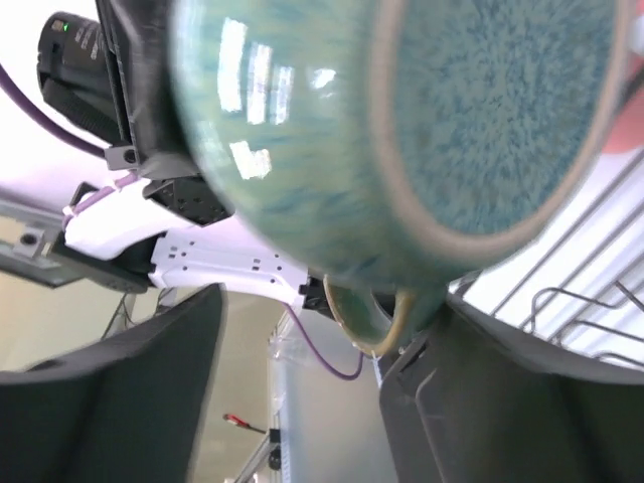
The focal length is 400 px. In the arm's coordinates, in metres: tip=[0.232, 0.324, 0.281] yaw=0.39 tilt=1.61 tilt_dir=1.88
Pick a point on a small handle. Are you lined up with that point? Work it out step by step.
Small handle: pixel (374, 320)
Going straight down, the gripper lands at: (344, 295)
Offset right in the picture ≈ 0.003 m
Offset up in the picture ≈ -0.010 m
Picture right, in the arm's axes = (cos(yaw), sin(yaw)) = (cos(0.39), sin(0.39)) = (0.925, 0.380)
Picture up, in the arm's axes = (-sin(yaw), cos(yaw)) = (-0.380, 0.925)
Move = offset right × picture right + offset up × picture up = 0.003 × (0.925, 0.380) + (-0.010) × (-0.380, 0.925) = (0.007, -0.008) m
Target = tip + move = (0.232, 0.324) + (0.007, -0.008) = (0.239, 0.316) m
Length of the move = √(0.007² + (-0.008)²) = 0.011 m
Lined up (within 0.02 m)? 0.011 < 0.02, so yes
